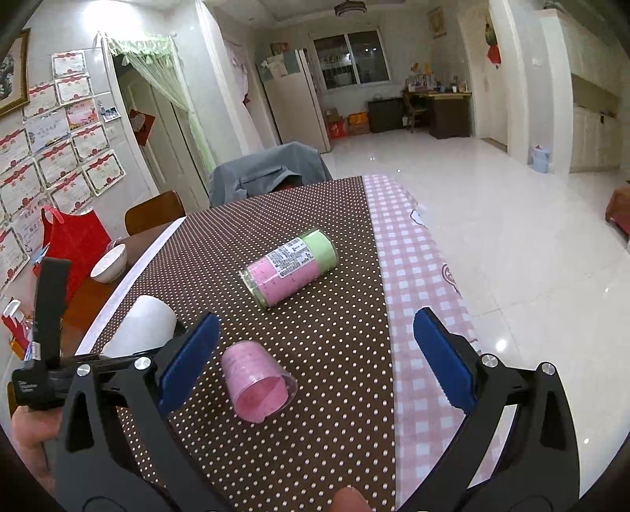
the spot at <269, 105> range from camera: 3.30 m
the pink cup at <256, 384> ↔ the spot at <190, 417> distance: 0.12 m
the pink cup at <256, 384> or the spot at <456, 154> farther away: The spot at <456, 154>
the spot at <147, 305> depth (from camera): 0.20 m
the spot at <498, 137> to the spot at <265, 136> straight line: 3.42 m
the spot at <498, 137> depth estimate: 2.62 m
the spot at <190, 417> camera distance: 0.21 m
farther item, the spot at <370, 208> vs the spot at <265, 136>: The spot at <265, 136>
